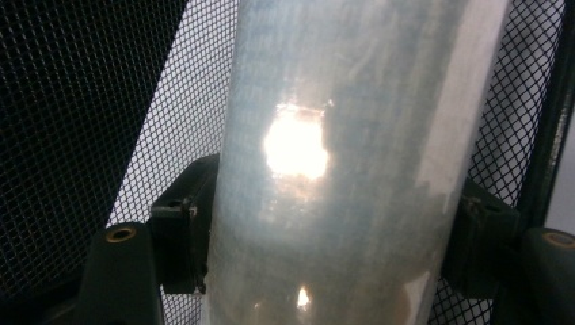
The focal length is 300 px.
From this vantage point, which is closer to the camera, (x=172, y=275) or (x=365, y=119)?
(x=365, y=119)

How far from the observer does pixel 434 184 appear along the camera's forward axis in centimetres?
6.2

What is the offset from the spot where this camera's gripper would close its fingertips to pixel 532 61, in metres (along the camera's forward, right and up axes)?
(0.020, 0.102, 0.054)

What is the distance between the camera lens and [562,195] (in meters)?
0.117

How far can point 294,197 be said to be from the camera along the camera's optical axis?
60 mm

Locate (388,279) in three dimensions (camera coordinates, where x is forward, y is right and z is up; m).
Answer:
(0.063, 0.022, -0.025)

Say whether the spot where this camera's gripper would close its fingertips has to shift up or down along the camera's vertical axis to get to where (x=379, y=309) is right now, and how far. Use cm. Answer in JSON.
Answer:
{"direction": "down", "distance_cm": 2.4}

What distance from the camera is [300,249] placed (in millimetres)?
62

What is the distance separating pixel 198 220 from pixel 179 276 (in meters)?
0.016

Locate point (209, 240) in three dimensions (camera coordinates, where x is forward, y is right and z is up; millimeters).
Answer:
(81, -21, -21)

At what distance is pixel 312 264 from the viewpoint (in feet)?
0.202

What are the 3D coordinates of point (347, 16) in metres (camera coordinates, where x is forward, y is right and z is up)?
(0.052, 0.011, 0.026)

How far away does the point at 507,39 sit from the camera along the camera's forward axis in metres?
0.140

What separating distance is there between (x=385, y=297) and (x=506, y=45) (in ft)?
0.465

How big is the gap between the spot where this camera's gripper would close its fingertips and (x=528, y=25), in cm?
12.9

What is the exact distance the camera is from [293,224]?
0.201 feet

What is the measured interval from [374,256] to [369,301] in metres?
0.010

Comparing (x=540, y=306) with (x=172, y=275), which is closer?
(x=540, y=306)

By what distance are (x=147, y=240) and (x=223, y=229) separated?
1.7 centimetres

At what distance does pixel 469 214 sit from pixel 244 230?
0.186 feet

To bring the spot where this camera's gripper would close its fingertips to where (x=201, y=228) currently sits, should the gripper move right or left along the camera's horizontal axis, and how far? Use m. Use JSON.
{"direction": "left", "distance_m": 0.031}

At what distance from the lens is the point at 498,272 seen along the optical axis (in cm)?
7.2

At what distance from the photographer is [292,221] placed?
61mm

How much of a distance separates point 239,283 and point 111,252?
2.9 cm
